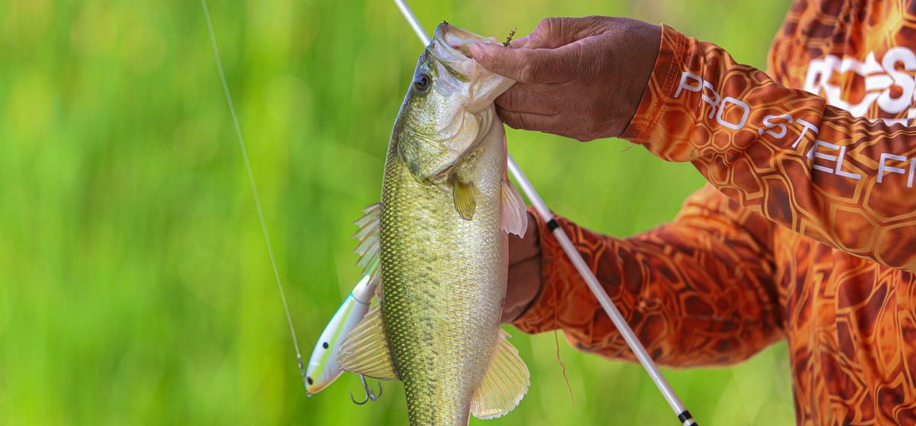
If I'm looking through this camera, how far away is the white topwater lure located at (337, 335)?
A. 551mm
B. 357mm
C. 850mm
C. 850mm
